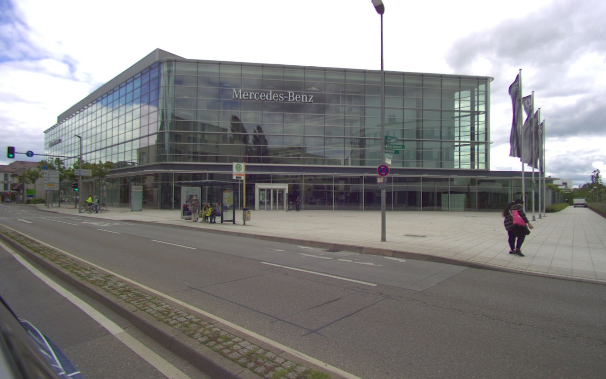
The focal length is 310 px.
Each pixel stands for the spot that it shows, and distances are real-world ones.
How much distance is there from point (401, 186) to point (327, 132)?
27921mm

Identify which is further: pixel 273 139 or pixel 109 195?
pixel 109 195

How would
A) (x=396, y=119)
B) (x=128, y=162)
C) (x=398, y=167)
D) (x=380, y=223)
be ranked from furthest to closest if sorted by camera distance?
(x=396, y=119)
(x=128, y=162)
(x=398, y=167)
(x=380, y=223)

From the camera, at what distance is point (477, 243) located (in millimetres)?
9336

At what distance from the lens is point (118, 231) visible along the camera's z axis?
12.2 m

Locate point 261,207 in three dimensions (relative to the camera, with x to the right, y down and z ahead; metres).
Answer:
(-3.78, 1.97, 32.66)

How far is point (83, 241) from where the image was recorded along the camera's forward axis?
943cm

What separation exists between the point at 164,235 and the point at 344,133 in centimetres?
2868

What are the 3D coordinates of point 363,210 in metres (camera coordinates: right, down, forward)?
(6.19, 2.02, 29.88)

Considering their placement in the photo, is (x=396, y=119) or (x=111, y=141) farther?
(x=396, y=119)

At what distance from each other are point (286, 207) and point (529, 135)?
69.9ft

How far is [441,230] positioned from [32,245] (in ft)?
43.7

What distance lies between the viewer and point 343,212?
26.6 meters

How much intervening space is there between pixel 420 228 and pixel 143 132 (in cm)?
3500

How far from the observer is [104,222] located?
16.4 m

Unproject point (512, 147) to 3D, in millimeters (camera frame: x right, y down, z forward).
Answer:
(12780, -2382, 18771)

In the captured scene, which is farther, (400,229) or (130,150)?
(130,150)

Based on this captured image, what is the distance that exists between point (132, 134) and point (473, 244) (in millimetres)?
40260

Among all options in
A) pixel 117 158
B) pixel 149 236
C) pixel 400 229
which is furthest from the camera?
pixel 117 158

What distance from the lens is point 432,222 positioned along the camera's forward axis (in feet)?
55.9

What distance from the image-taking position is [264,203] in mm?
37829

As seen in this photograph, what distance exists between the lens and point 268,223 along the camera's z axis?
15642mm

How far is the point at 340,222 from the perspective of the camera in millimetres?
17175
